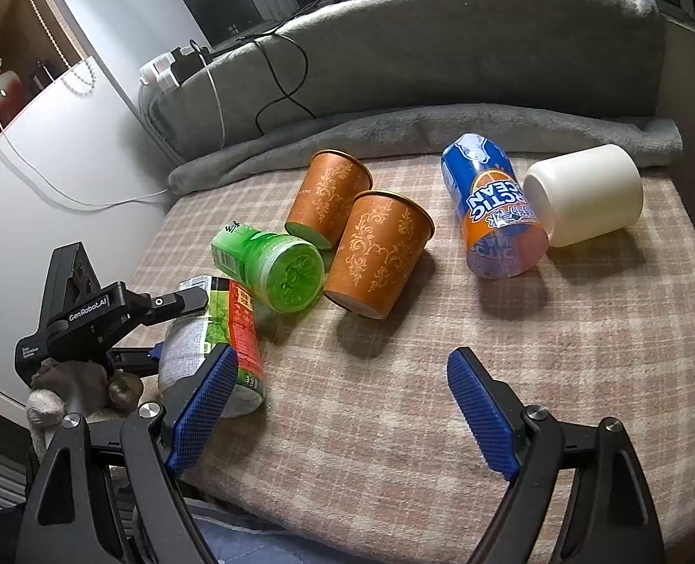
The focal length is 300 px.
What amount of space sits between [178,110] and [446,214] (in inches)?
19.36

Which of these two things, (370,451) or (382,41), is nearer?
(370,451)

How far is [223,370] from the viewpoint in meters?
0.098

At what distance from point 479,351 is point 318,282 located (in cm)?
14.9

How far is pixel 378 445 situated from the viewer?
185 mm

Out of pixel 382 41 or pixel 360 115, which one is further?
pixel 360 115

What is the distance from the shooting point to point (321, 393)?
22.4 cm

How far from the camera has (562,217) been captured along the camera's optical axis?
17.5cm

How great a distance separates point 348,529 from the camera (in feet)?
0.511

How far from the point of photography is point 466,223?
206 mm

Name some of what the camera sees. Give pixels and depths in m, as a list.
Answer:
- white cup (584, 192): 0.164 m
- checked blanket (388, 400): 0.203 m
- grey headboard (437, 45): 0.250 m
- grey blanket roll (437, 128): 0.308 m
- green bottle cup (274, 264): 0.232 m

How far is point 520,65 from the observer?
233mm

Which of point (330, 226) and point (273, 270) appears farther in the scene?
point (330, 226)

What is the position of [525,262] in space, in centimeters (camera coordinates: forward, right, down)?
(20.4, 13.6, -1.3)

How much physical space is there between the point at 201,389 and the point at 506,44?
386mm

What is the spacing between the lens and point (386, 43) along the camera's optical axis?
0.266m

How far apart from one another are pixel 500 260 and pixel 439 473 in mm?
154

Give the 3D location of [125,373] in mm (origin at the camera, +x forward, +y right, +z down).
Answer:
(194, -182, 78)
